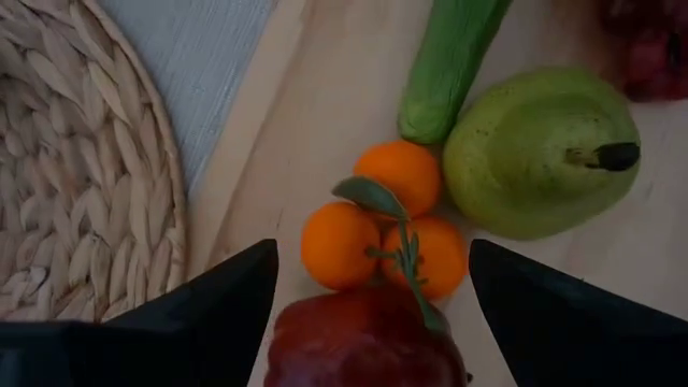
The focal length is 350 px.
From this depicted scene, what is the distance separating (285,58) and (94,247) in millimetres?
158

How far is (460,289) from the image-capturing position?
0.650 feet

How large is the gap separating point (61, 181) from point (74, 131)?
30 millimetres

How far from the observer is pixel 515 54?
7.68 inches

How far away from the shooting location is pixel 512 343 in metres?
0.09

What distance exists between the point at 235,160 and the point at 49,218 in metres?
0.12

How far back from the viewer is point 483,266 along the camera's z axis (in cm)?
9.8

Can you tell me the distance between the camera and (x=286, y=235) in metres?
0.20

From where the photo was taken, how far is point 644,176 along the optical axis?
19.1 cm

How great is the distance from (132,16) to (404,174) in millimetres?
193

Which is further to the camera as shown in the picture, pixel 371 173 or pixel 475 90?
pixel 475 90

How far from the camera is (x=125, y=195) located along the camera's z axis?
0.20 meters

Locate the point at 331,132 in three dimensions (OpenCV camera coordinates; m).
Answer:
(-0.009, -0.037, 0.203)

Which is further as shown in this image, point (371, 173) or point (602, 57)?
point (602, 57)

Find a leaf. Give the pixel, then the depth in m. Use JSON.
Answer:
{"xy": [372, 196], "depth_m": 0.162}

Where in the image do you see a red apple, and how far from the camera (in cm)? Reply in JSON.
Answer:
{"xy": [364, 339], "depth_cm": 14.1}

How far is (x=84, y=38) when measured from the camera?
200mm

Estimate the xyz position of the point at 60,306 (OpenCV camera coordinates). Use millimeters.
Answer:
(-168, 65, 203)
